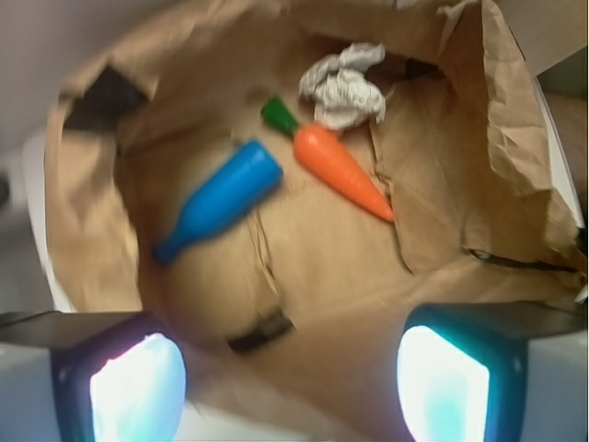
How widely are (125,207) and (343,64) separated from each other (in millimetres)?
154

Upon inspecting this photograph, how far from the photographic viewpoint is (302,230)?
0.238 metres

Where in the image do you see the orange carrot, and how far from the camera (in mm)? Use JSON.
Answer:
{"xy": [340, 169], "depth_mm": 219}

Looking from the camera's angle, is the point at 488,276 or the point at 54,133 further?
the point at 488,276

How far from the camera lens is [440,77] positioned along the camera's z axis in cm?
22.0

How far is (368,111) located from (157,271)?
191 millimetres

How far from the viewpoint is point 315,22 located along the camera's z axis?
182 millimetres

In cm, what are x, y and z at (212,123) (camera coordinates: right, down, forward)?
(-5.2, -7.7, 23.0)

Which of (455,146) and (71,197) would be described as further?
(455,146)

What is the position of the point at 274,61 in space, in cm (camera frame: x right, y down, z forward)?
(-0.4, -11.7, 21.2)

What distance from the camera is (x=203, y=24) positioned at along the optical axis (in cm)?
14.2

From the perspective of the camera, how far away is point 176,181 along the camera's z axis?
0.235 meters

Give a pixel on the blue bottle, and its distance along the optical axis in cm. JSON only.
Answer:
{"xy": [221, 199], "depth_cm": 20.7}

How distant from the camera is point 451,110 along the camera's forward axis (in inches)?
8.90

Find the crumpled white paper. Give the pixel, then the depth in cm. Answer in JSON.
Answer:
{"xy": [342, 85], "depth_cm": 19.2}

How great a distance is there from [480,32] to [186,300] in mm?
248

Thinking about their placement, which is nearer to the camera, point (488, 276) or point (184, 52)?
point (184, 52)

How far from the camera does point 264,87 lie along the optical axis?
0.223 m

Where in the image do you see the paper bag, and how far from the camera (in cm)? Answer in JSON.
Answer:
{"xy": [479, 184], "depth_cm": 22.5}

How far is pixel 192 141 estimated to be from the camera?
23.4 centimetres

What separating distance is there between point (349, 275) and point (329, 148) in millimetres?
98
